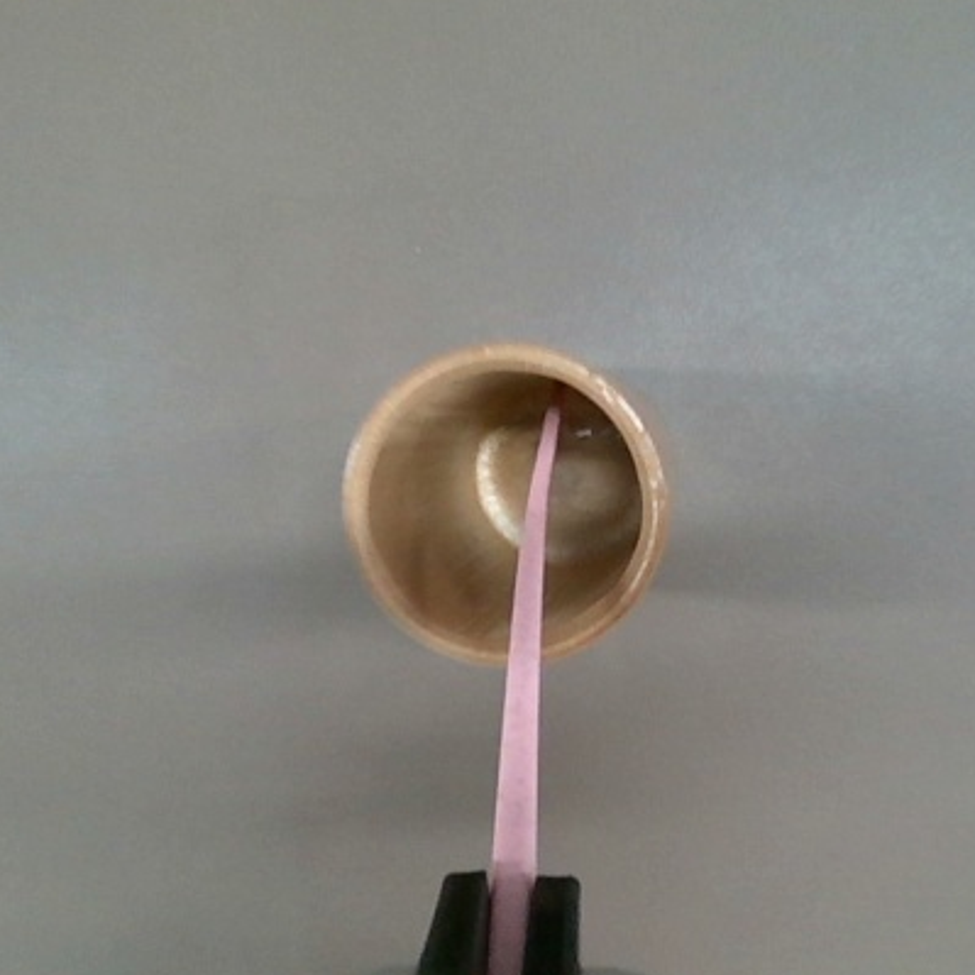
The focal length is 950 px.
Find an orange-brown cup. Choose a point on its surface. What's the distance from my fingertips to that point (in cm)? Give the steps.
Where the fingertips would meet: at (510, 927), depth ≈ 16.4 cm
Orange-brown cup: at (438, 463), depth ≈ 31.1 cm
Ahead = object depth − fingertip depth = 31.1 − 16.4 = 14.7 cm
Right of the fingertips ≈ -3.3 cm
Down from the fingertips ≈ -9.9 cm
Straight-line distance = √(ahead² + right² + down²) = √(14.7² + (-3.3)² + (-9.9)²) = 18.0 cm
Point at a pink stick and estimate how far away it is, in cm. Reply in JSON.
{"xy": [514, 841], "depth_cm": 16.2}
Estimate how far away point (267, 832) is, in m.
0.402
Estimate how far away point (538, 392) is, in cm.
31.5
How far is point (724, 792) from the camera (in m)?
0.374
